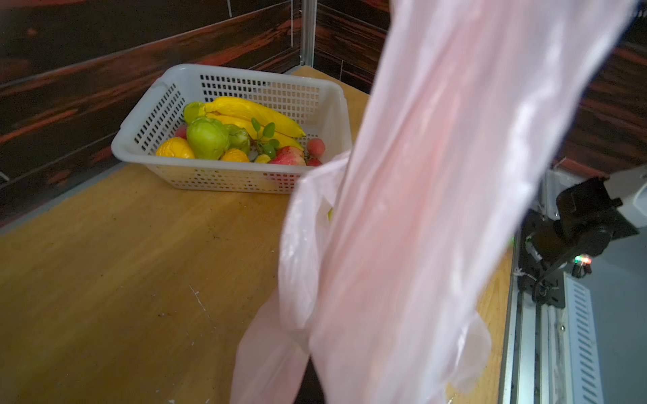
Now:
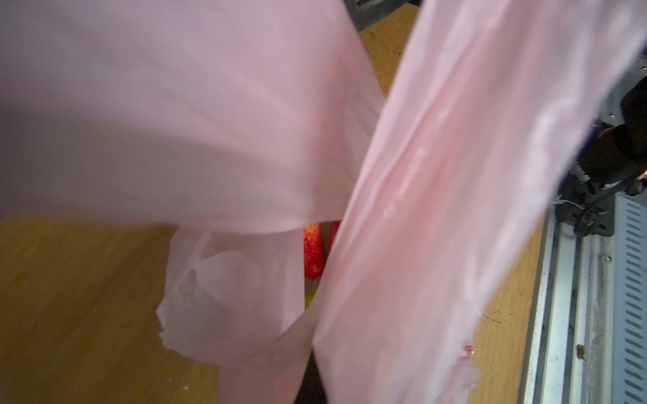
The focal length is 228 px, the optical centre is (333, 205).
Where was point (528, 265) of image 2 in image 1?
[497, 325]
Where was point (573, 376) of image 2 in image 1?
out of view
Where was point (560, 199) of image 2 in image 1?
[521, 271]
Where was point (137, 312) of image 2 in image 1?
[142, 318]
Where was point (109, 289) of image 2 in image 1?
[121, 291]
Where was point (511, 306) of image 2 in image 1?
[483, 360]
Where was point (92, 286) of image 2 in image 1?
[106, 286]
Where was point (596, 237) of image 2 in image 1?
[552, 308]
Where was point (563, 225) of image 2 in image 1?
[524, 294]
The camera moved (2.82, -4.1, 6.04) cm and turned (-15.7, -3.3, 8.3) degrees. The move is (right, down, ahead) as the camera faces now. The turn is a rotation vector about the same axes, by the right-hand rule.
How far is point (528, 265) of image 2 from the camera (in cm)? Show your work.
In image 1: (497, 325)
Lens distortion: small, but non-square pixels can throw off triangulation
Estimated depth ≈ 31.2 cm
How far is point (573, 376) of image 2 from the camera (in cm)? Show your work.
In image 1: out of view, so can't triangulate
Estimated depth ≈ 26.7 cm
